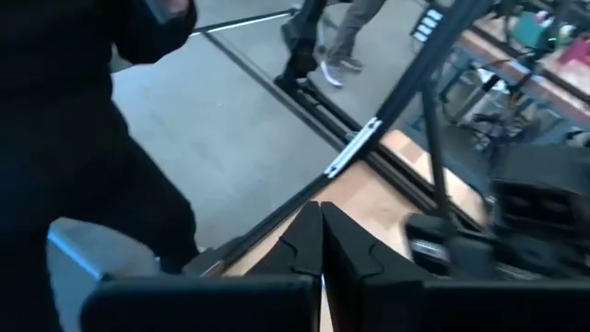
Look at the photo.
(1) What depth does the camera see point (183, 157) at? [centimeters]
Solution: Point (183, 157) sits about 158.0 centimeters away.
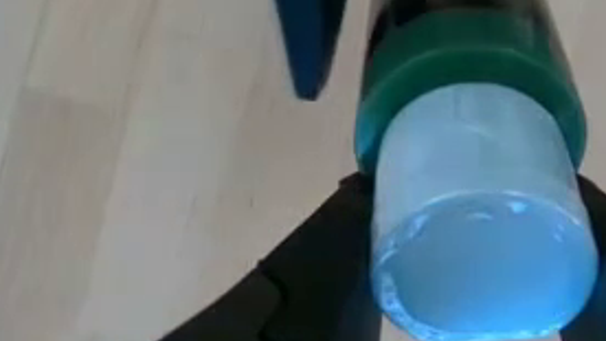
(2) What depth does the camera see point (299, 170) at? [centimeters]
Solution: Point (299, 170) sits about 32.5 centimeters away.
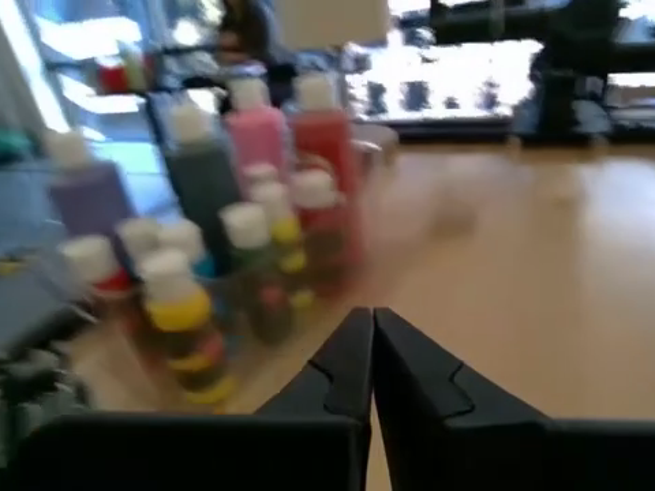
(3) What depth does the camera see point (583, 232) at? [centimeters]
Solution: Point (583, 232) sits about 41.5 centimeters away.
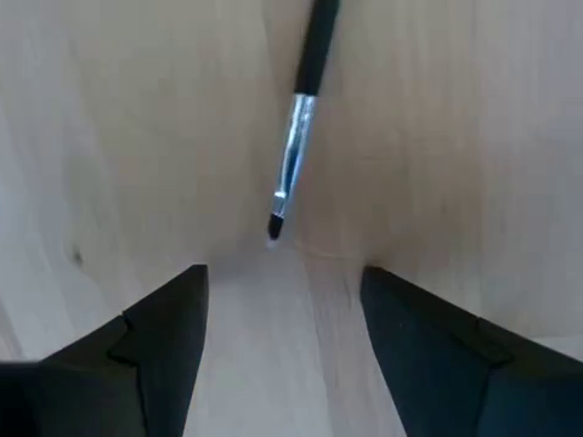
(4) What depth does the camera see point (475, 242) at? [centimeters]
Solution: Point (475, 242) sits about 10.9 centimeters away.
